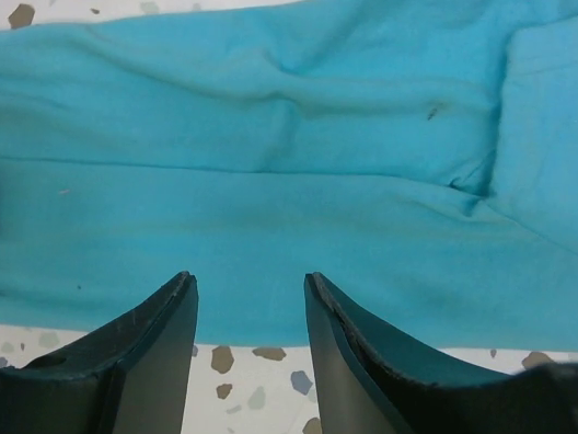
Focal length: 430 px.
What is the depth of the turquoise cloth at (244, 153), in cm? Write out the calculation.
Actual size ≈ 18.9 cm
Endpoints: (244, 10), (244, 343)
Apparent size = 343 - 10 = 333 px
Distance = focal length * actual size / apparent size = 430 * 18.9 / 333 = 24.4 cm
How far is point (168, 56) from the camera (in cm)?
24.3
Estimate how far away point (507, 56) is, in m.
0.21
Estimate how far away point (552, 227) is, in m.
0.21
